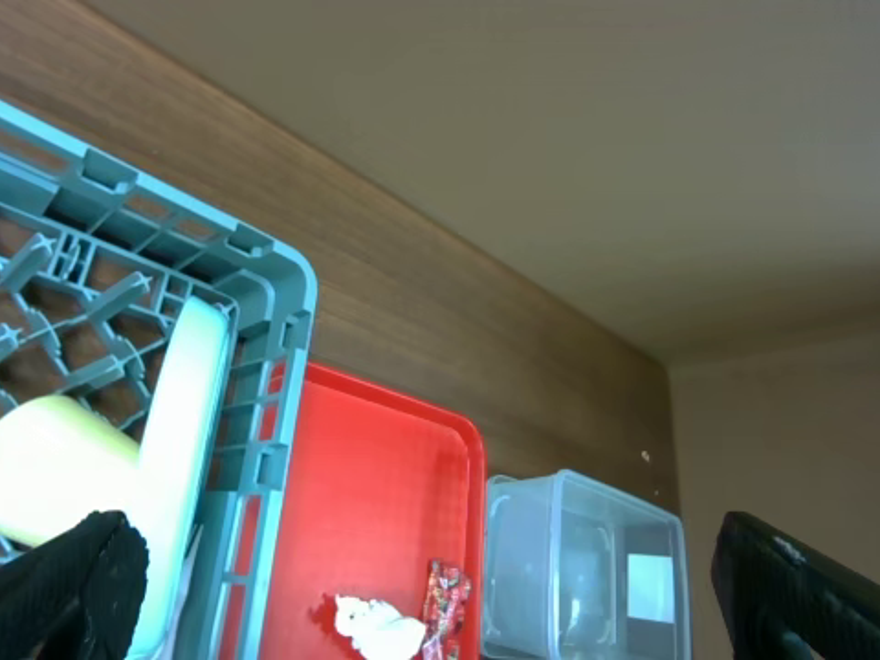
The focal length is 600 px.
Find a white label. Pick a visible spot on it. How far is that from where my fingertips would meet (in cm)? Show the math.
Where the fingertips would meet: pixel (423, 542), depth ≈ 9.5 cm
White label: pixel (644, 587), depth ≈ 77.0 cm
Forward = object depth - fingertip depth = 77.0 - 9.5 = 67.5 cm
Right of the fingertips ≈ 28.0 cm
Down from the fingertips ≈ 29.9 cm
Straight-line distance = √(forward² + right² + down²) = √(67.5² + 28.0² + 29.9²) = 79.0 cm
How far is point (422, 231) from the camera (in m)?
0.674
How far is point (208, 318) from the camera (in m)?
0.277
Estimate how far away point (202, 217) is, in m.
0.370
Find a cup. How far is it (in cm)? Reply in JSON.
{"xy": [46, 475], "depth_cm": 29.4}
